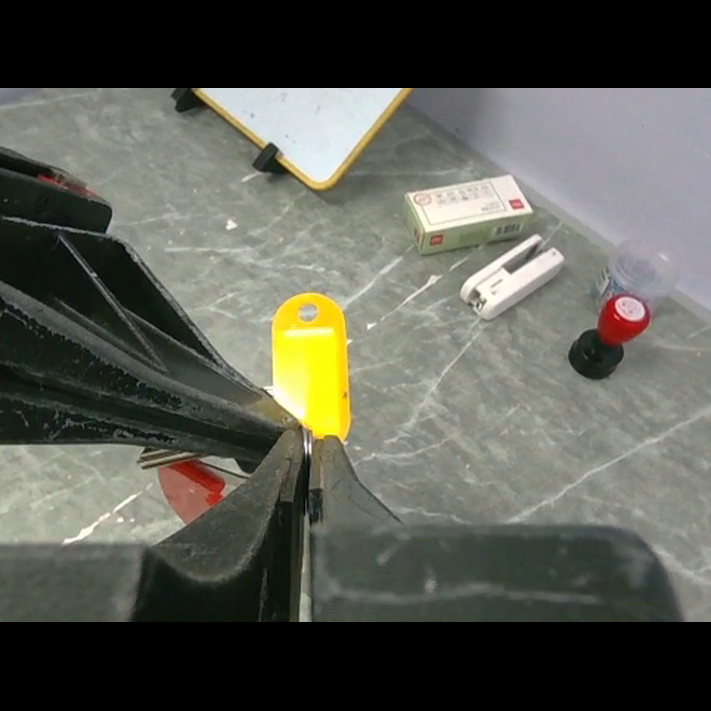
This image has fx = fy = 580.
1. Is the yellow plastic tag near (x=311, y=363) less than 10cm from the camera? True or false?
False
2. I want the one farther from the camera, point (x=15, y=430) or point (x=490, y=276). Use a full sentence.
Between point (x=15, y=430) and point (x=490, y=276), the more distant from the lens is point (x=490, y=276).
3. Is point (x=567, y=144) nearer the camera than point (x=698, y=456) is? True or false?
False
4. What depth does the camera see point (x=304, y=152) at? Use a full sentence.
The estimated depth of point (x=304, y=152) from the camera is 58.8cm.
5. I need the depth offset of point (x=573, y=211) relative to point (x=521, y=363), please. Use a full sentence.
The distance from the camera to point (x=573, y=211) minus the distance to point (x=521, y=363) comes out to 11.7cm.
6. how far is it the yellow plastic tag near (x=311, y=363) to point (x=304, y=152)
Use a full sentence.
The segment joining the yellow plastic tag near (x=311, y=363) and point (x=304, y=152) has a length of 47.2cm.
